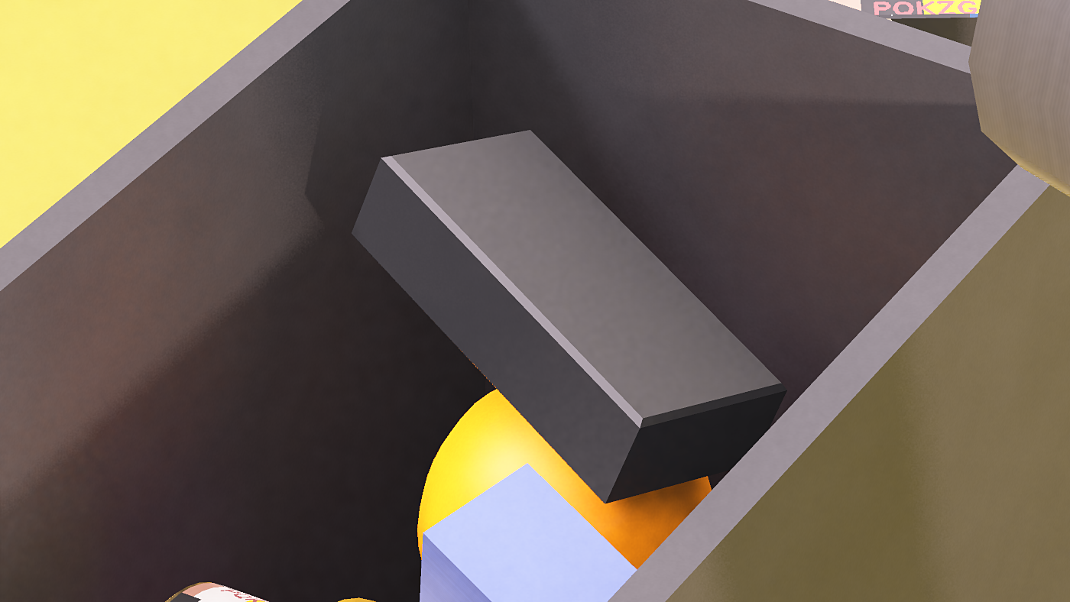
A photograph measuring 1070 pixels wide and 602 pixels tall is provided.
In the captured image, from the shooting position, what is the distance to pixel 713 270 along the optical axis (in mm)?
1138

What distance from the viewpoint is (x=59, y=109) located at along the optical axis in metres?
1.432

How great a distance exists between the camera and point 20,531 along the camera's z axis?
3.382 feet

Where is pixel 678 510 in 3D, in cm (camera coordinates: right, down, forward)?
(3.5, 5.2, 104.6)

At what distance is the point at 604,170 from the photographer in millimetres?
1140

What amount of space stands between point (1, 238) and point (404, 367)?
0.249m

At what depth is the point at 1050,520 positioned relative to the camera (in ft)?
3.571

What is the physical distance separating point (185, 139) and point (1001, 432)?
0.212m

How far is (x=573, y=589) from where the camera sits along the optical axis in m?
0.949

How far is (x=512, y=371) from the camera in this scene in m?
1.030

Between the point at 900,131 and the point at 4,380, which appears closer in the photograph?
the point at 4,380

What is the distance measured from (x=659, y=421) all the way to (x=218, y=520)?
158 mm

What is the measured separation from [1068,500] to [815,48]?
0.443 feet

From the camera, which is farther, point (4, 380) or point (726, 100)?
point (726, 100)

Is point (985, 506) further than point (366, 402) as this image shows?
No

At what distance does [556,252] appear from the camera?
1.043 meters

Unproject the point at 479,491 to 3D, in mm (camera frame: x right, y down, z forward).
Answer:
(-14, 47, 1039)
